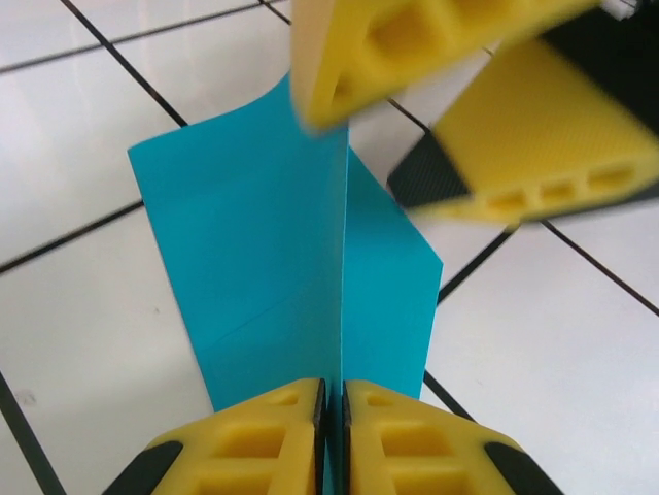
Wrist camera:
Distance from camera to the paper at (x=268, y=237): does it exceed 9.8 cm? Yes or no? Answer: yes
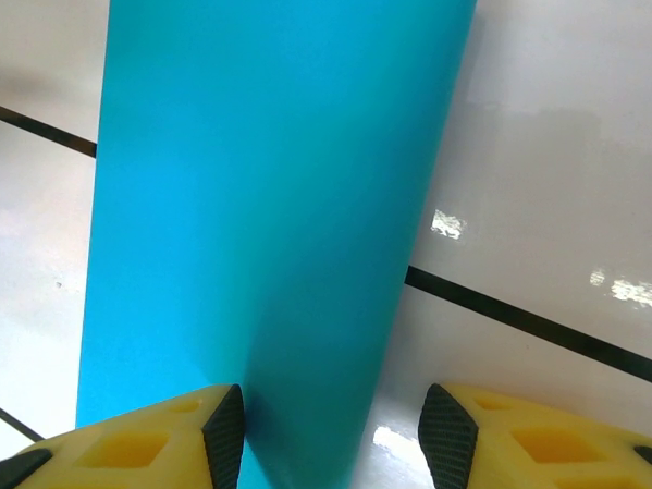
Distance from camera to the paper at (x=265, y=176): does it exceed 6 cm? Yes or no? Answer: yes
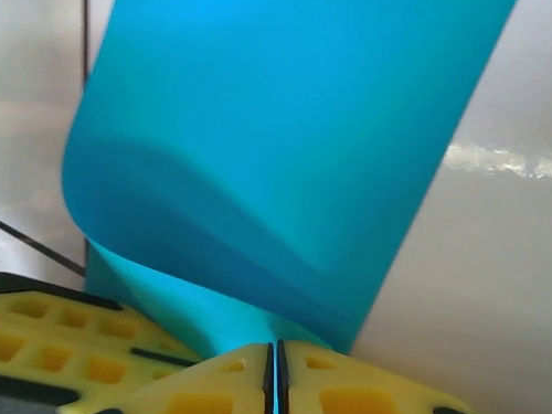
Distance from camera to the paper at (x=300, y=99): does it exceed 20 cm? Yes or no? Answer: no
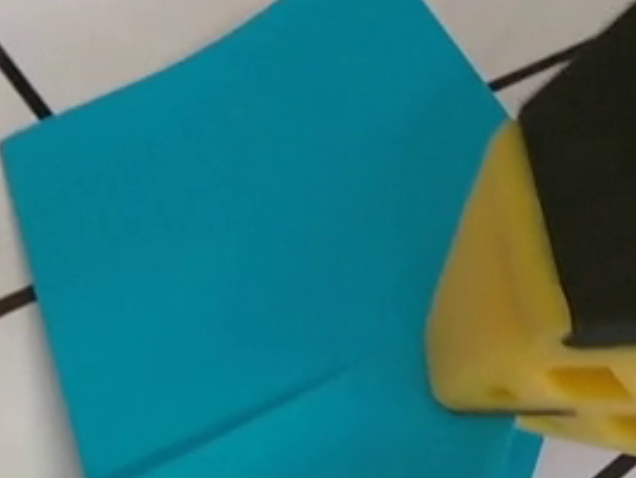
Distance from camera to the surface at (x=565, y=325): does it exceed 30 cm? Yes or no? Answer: no
